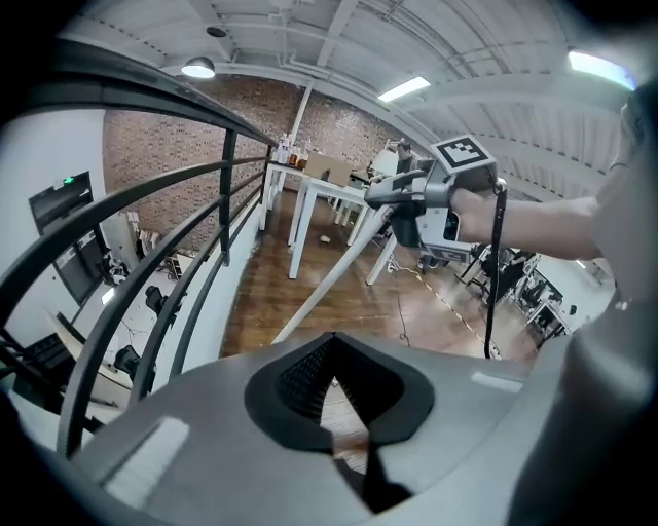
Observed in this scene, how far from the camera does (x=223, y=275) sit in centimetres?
87.2

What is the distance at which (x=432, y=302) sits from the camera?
5.175 feet

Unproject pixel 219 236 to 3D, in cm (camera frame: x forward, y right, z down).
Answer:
(72.2, -59.1, -11.9)

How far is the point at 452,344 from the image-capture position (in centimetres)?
111.1

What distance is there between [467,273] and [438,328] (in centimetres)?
271.8

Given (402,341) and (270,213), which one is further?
(270,213)

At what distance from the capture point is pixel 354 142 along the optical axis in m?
3.094

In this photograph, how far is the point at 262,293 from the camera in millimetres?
1012

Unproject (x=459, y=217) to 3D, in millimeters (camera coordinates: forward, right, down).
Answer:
(151, 155, -50)

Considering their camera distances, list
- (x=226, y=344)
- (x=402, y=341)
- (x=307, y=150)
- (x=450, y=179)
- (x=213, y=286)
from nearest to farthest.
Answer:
(x=450, y=179) < (x=226, y=344) < (x=213, y=286) < (x=402, y=341) < (x=307, y=150)

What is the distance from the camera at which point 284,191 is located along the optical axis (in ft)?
11.159

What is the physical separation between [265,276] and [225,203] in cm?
61.2

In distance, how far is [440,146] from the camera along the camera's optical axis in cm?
15.2

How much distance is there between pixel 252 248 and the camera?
137.1 centimetres

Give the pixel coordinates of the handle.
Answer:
(324,289)

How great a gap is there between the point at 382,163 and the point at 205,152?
150.19 inches

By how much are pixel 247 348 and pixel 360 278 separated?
115.2 cm

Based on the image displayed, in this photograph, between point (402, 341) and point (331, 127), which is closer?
point (402, 341)
